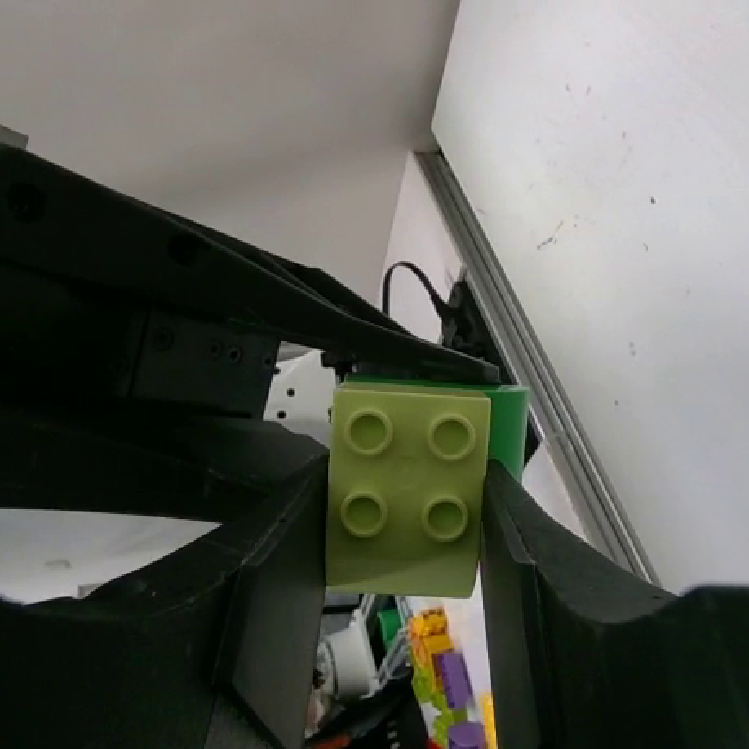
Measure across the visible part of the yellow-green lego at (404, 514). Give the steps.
Actual size: about 4.3 cm
Edges: (399, 593), (413, 386)
Size in pixels = sqrt((413 - 399)^2 + (593 - 386)^2) = 207 px
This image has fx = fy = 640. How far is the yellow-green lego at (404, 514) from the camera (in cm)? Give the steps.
Depth = focal length * actual size / size in pixels = 640 * 4.3 / 207 = 13.3 cm
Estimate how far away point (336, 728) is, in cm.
102.9
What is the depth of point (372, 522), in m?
0.13
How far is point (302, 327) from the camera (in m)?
0.15
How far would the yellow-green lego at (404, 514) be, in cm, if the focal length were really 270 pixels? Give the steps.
Depth = focal length * actual size / size in pixels = 270 * 4.3 / 207 = 5.6 cm
